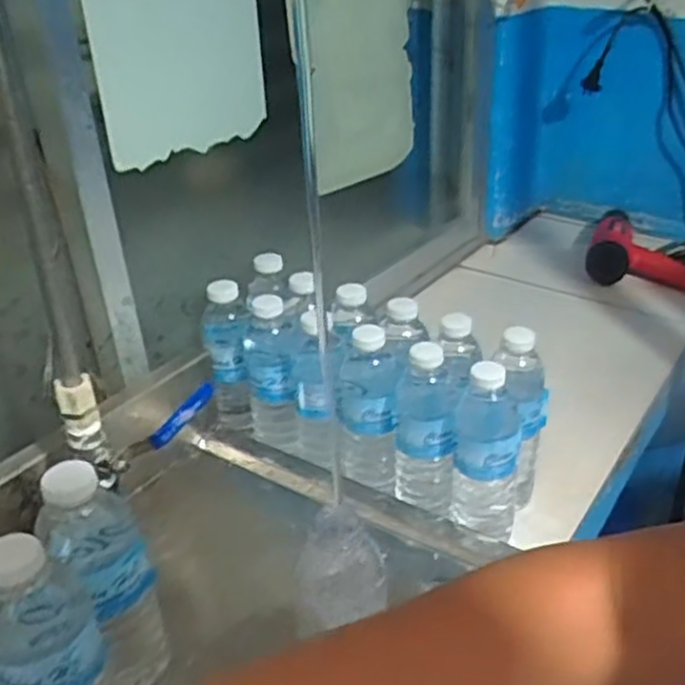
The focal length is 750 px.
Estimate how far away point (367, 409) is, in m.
0.702
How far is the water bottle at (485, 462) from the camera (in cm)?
70.1
